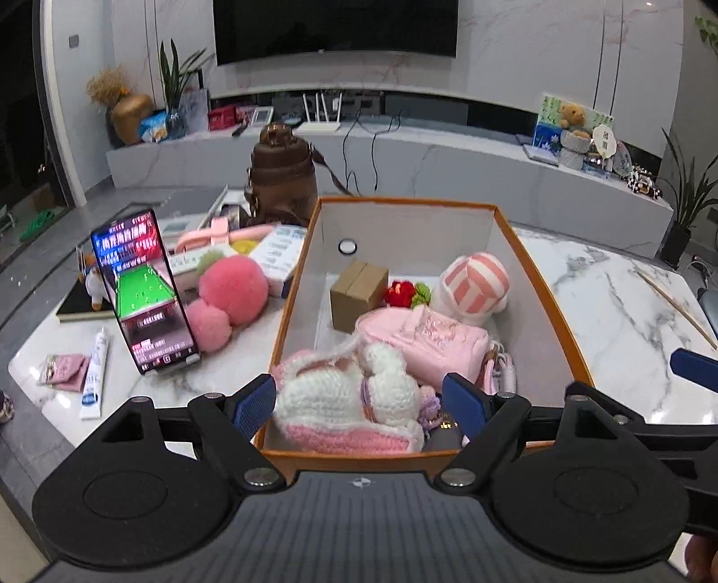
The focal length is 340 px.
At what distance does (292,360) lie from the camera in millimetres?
186

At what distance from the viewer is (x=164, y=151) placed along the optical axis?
1.588 metres

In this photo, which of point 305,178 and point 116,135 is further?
point 116,135

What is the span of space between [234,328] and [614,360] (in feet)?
1.553

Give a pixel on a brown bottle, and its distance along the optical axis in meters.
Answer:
[281, 180], 0.476 meters

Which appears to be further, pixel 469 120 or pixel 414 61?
pixel 469 120

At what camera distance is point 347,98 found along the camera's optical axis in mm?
1422

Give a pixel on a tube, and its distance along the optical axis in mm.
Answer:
(97, 377), 297 mm

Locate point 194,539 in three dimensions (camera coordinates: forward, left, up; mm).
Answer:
(39, 27, -39)

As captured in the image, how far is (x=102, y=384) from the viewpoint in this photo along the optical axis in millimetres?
301

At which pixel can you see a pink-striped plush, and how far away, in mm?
[476, 287], 287 mm

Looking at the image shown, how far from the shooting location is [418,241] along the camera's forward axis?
40.2cm

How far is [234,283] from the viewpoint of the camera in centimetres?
34.8

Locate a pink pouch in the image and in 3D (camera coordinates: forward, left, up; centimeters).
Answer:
(422,341), at (27.4, -5.1, -3.5)

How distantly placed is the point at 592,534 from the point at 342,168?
1.554 metres

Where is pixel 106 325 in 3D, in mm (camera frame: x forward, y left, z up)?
(369, 356, -36)

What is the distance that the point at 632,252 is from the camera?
1249 millimetres

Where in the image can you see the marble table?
(628, 305)

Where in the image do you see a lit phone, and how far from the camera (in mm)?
(144, 292), 282 mm

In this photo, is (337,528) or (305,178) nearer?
(337,528)

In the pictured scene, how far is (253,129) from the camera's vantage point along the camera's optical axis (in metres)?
1.505

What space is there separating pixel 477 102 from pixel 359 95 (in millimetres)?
569

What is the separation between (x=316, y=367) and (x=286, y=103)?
1.727 m
